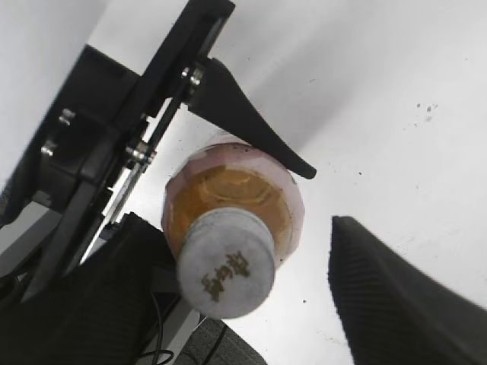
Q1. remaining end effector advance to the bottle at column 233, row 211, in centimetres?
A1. 0.7

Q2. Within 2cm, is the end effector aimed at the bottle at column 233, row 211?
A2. Yes.

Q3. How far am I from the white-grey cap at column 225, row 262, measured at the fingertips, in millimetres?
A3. 13

